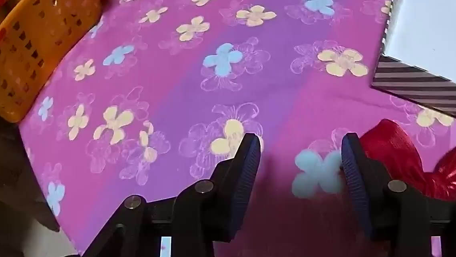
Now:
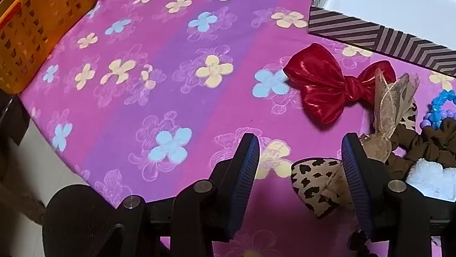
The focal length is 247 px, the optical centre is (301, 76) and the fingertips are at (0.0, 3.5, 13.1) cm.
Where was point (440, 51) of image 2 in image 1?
out of view
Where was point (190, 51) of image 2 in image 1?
[203, 108]
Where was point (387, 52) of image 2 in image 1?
out of view
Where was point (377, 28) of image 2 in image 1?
out of view
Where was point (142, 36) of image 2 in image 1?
[144, 74]
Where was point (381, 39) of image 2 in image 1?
out of view
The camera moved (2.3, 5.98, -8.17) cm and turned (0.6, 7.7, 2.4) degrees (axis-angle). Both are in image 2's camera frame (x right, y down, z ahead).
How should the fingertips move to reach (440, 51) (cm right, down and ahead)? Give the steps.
Match in image 1: out of view, so can't triangulate
Depth by eye ≈ 23.5 cm
Right of the camera ≈ 15.0 cm
Down from the camera ≈ -2.8 cm
From the fingertips = (right, down, depth) - fingertips = (15.0, -2.8, 23.5) - (0.0, 3.5, 13.1) = (15.0, -6.3, 10.4) cm
Is that point where the fingertips would close? no
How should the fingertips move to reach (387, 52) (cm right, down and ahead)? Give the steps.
Match in image 1: out of view, so can't triangulate
Depth by eye ≈ 26.4 cm
Right of the camera ≈ 9.6 cm
Down from the camera ≈ -2.8 cm
From the fingertips = (right, down, depth) - fingertips = (9.6, -2.8, 26.4) - (0.0, 3.5, 13.1) = (9.6, -6.3, 13.3) cm
Is that point where the fingertips would close? no
